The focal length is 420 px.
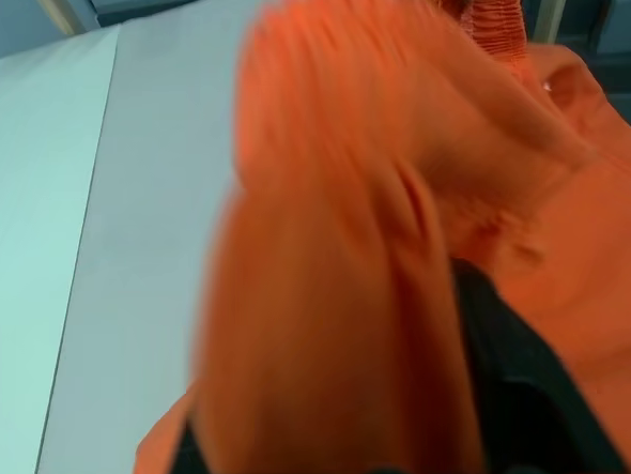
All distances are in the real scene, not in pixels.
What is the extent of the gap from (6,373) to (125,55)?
41.6cm

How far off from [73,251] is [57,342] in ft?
0.27

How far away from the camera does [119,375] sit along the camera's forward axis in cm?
26.4

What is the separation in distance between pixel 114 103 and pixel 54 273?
8.92 inches

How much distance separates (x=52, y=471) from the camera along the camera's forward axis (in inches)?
9.26

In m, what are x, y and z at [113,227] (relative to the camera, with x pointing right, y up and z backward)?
(-0.165, 0.008, -0.347)

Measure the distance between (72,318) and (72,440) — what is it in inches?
3.42

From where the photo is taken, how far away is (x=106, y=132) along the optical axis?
43.8 centimetres

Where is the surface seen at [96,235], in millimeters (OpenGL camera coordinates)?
(-178, 1, -345)

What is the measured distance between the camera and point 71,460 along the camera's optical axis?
0.24m

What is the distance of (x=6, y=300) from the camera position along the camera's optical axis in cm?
32.1

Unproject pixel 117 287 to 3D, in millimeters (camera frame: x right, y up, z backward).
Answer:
(-144, -36, -307)

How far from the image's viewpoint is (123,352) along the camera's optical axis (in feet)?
0.90

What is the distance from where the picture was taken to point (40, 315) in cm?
30.6

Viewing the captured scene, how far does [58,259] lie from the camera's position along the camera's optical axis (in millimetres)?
337

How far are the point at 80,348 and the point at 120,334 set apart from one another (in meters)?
0.03

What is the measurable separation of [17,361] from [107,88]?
33.5 cm

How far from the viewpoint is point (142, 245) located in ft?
1.07
